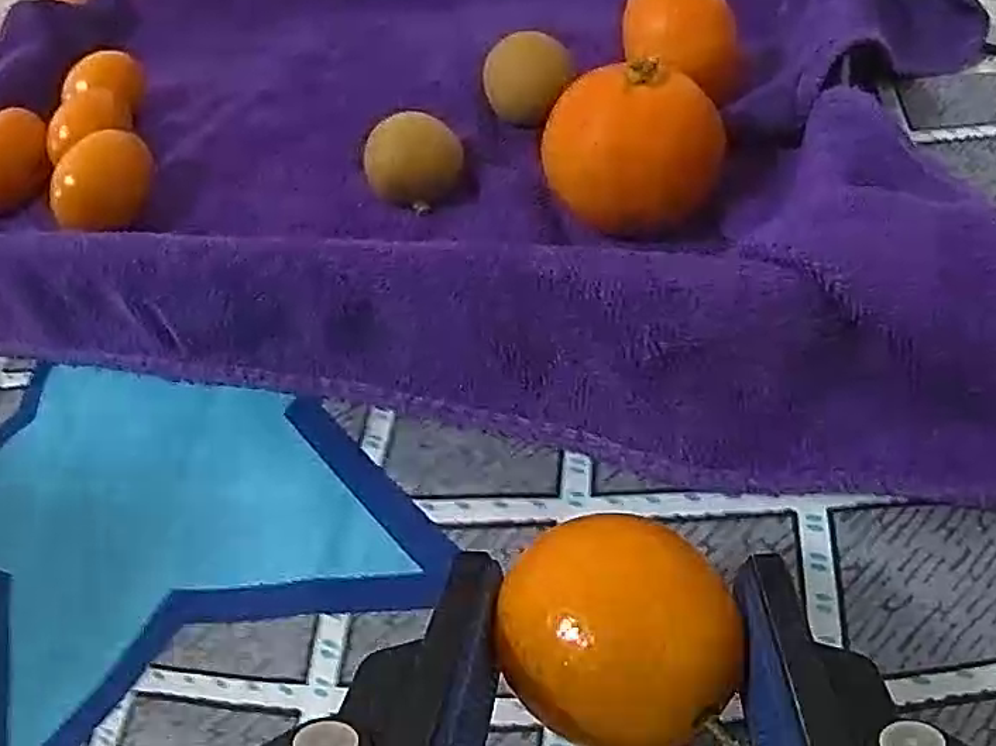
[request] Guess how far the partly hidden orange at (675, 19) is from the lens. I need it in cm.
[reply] ~21.6 cm.
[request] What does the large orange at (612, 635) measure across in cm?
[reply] ~3.1 cm.
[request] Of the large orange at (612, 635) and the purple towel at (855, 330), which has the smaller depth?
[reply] The large orange.
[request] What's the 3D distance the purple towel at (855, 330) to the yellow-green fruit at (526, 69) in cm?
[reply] ~13.5 cm.
